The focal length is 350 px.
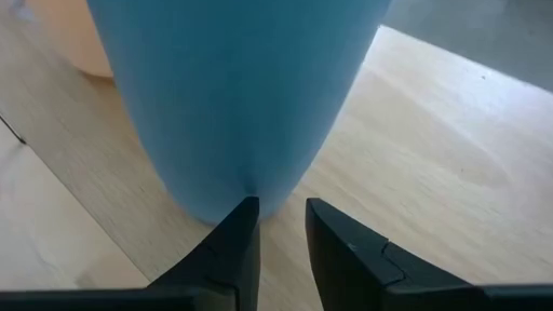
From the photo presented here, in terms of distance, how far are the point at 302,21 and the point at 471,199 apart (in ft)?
0.387

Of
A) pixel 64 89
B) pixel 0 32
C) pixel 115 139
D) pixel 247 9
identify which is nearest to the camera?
pixel 247 9

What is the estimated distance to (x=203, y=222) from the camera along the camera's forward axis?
142mm

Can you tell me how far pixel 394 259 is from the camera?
7.0 cm

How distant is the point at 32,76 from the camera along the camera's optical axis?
0.647 feet

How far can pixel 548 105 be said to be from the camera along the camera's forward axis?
0.180 metres

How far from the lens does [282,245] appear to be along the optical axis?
0.136 m

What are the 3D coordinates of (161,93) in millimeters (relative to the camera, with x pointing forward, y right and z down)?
(85, -28, -15)

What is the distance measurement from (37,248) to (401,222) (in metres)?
0.295

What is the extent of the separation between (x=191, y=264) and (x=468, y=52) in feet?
6.498

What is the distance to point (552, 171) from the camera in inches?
6.16

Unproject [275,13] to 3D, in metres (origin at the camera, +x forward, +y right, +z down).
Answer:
(0.066, 0.000, -0.027)

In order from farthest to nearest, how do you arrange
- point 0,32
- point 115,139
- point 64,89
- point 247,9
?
point 0,32 → point 64,89 → point 115,139 → point 247,9

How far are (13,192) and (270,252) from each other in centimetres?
30.9

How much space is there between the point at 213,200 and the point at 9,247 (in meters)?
0.270

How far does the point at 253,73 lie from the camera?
0.077m

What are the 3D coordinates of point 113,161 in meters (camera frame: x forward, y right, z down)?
(0.160, -0.076, 0.003)

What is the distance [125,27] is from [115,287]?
26.6cm

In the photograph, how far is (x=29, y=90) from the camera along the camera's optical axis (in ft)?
0.623

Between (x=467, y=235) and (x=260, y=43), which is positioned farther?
(x=467, y=235)

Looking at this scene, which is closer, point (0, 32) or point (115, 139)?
point (115, 139)

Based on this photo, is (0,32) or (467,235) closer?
(467,235)

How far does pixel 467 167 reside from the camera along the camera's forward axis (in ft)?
0.518
